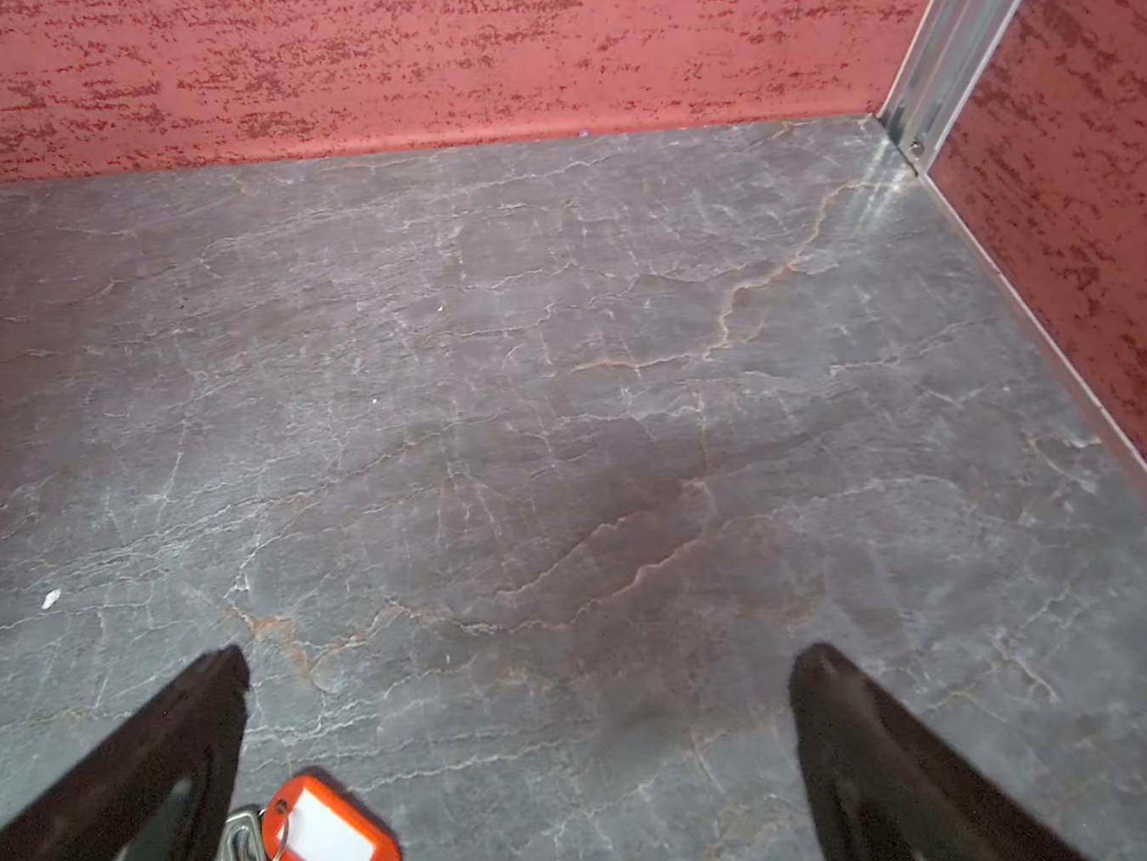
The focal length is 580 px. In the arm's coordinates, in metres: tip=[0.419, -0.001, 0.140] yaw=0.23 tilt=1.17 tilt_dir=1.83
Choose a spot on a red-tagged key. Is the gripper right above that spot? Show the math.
Red-tagged key: pixel (338, 845)
Where the gripper would land: (541, 784)
Offset right in the picture: about -0.064 m
Offset up in the picture: about -0.015 m
Picture right, in the arm's axes = (cos(yaw), sin(yaw)) = (cos(0.23), sin(0.23)) = (0.974, 0.228)
Picture up, in the arm's axes = (-sin(yaw), cos(yaw)) = (-0.228, 0.974)
Move = offset right * picture right + offset up * picture up = -0.064 * (0.974, 0.228) + (-0.015) * (-0.228, 0.974) = (-0.059, -0.029) m
Goal = tip + move = (0.419, -0.001) + (-0.059, -0.029) = (0.360, -0.030) m
Distance to move = sqrt((-0.059)^2 + (-0.029)^2) = 0.066 m
Lined up (within 0.02 m)? 0.066 >= 0.02, so no
